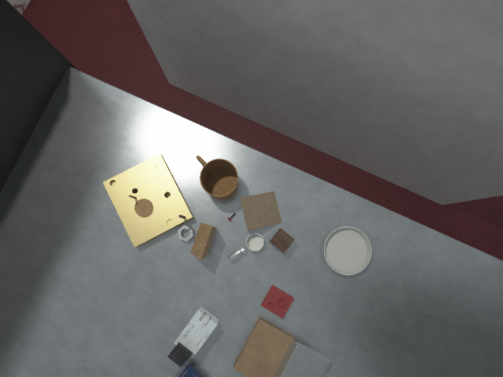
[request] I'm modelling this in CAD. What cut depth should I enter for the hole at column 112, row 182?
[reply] 0.6 in.
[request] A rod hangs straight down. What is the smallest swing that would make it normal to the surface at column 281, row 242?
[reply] 0°.
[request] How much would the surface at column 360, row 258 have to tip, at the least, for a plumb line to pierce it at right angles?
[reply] 1°.
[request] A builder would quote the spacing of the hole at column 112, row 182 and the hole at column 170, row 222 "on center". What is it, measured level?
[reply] 7.4 in.
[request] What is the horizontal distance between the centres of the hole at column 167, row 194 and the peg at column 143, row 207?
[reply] 2.7 in.
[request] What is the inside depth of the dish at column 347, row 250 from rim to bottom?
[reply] 0.7 in.
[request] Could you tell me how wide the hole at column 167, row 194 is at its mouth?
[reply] 0.7 in.
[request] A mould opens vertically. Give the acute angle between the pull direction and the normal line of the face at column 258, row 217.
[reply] 29°.
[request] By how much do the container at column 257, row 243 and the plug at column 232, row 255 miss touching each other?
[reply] 0.3 in.
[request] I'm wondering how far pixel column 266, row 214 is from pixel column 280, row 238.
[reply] 3.1 in.
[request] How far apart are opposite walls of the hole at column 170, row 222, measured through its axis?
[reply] 0.7 in.
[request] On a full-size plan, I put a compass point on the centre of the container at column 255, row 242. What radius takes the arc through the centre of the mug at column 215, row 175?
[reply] 7.3 in.
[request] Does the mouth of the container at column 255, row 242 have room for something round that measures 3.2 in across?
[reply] No.
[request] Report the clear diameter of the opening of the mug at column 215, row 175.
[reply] 3.6 in.
